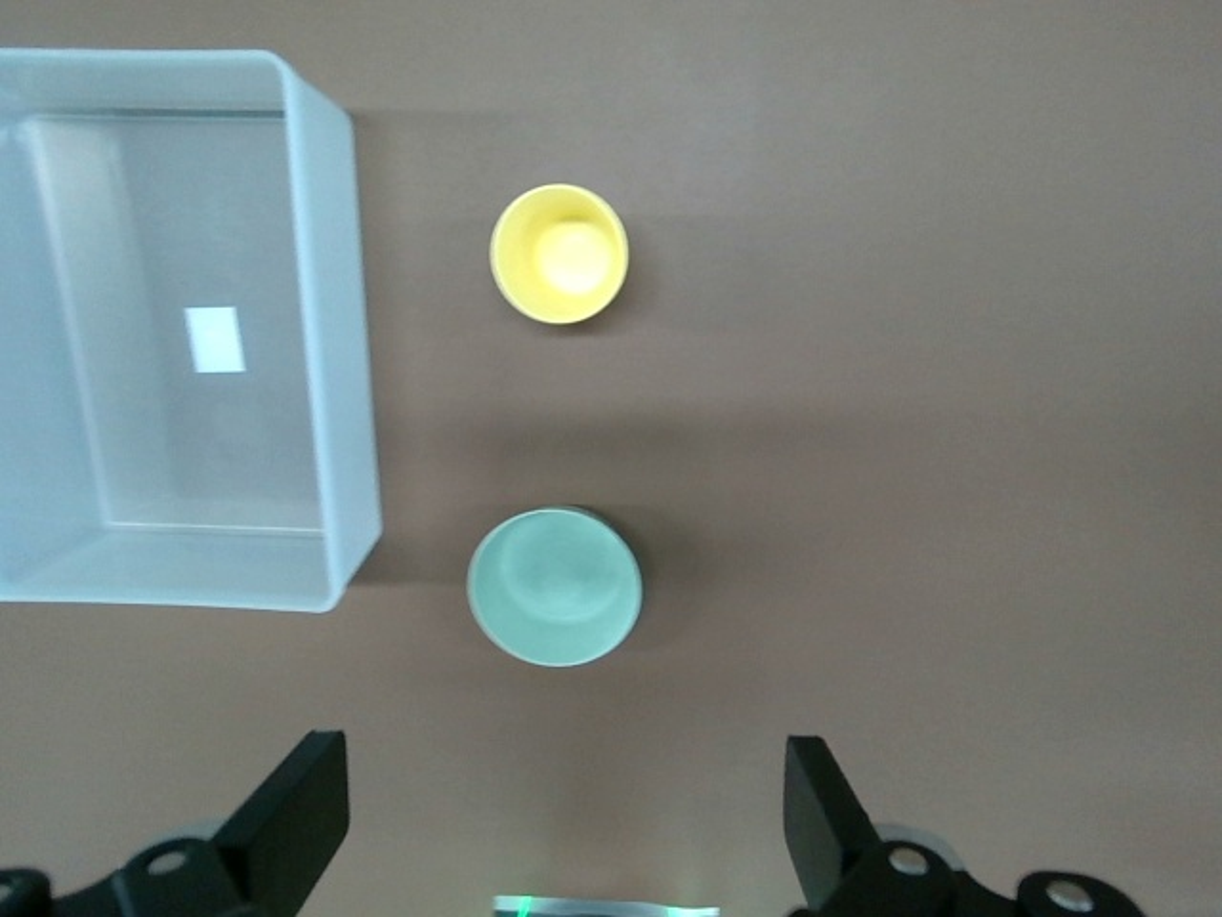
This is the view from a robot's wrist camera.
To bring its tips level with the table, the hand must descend 376 millimetres.
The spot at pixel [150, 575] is 74 millimetres above the table.
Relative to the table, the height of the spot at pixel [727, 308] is 0 millimetres.
